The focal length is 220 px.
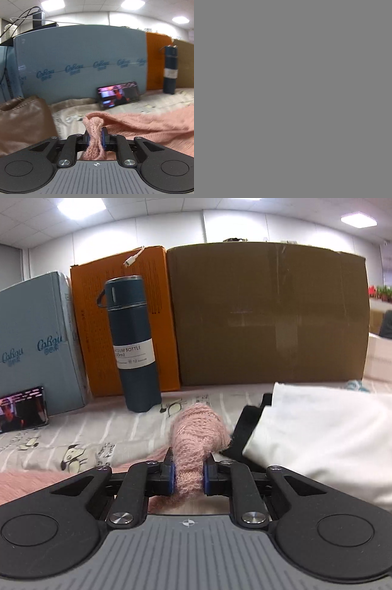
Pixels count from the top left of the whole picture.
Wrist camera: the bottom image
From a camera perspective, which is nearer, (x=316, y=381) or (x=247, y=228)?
(x=316, y=381)

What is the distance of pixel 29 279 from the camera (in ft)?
0.955

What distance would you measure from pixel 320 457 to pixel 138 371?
285mm

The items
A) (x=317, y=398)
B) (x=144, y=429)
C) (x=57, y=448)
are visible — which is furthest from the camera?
(x=144, y=429)

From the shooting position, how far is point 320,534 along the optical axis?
0.046 meters

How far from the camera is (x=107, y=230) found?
9.598ft

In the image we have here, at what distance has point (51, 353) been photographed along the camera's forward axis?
1.165 feet

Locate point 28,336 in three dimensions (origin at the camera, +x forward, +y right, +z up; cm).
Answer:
(32.6, -31.2, 11.1)

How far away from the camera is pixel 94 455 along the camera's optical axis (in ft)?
0.767

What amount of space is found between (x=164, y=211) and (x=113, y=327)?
4.009 meters

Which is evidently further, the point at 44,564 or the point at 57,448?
the point at 57,448

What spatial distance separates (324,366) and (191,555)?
46.9cm

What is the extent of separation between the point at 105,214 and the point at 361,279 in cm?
389.9

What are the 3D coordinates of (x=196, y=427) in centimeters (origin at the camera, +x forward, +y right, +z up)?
(13.2, 0.0, -2.0)

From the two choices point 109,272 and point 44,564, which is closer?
point 44,564

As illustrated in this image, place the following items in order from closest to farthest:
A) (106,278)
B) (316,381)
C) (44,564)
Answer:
(44,564) < (106,278) < (316,381)

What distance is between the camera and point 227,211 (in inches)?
116.45

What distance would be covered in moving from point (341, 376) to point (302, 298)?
19.1 centimetres

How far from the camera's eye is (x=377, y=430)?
0.615ft

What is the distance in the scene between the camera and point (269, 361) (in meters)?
0.426

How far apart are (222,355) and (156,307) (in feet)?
0.499

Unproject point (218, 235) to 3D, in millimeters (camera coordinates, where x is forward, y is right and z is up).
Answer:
(3139, 395, 2708)

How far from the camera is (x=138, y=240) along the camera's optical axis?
3.078 m
